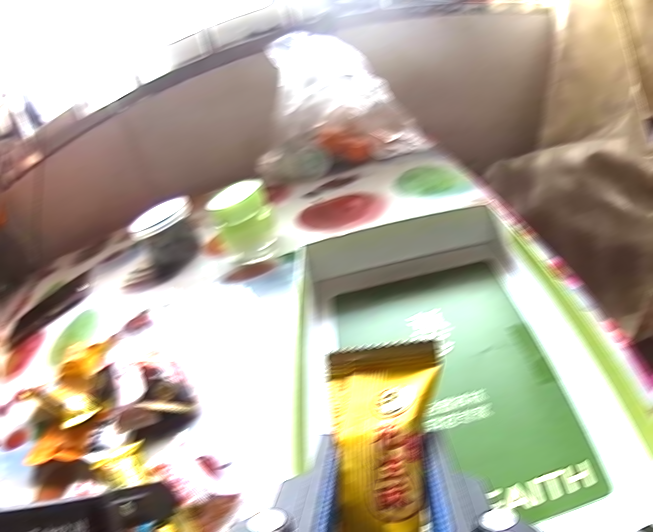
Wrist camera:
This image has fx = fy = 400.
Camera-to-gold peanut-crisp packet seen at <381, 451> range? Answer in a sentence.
The gold peanut-crisp packet seen at <381, 451> lies at roughly 9.6cm from the camera.
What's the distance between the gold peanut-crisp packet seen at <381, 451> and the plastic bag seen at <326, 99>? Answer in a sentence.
In the real scene, the gold peanut-crisp packet seen at <381, 451> and the plastic bag seen at <326, 99> are separated by 45.4cm, point to point.
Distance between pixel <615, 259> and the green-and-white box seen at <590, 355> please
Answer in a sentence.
Going straight from pixel <615, 259> to the green-and-white box seen at <590, 355> covers 39.5cm.
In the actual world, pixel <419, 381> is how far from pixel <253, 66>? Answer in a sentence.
The actual distance between pixel <419, 381> and pixel <253, 66> is close to 61.2cm.
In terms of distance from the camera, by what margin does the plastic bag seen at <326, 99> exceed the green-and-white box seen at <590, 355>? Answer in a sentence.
The offset in depth of the plastic bag seen at <326, 99> relative to the green-and-white box seen at <590, 355> is 31.1cm.
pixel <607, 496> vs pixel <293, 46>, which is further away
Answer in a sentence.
Of pixel <607, 496> and pixel <293, 46>, the one farther from the camera is pixel <293, 46>.
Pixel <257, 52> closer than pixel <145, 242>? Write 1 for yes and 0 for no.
0
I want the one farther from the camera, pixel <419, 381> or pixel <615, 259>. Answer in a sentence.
Between pixel <419, 381> and pixel <615, 259>, the object deeper in the scene is pixel <615, 259>.
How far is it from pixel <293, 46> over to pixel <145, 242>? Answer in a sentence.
The segment joining pixel <293, 46> and pixel <145, 242> has a length of 30.1cm.
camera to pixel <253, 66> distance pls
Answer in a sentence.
In camera coordinates, pixel <253, 66> has a depth of 58.4cm.
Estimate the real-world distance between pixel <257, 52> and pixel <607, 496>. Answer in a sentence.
As the crow flies, pixel <257, 52> to pixel <607, 496> is 68.1cm.
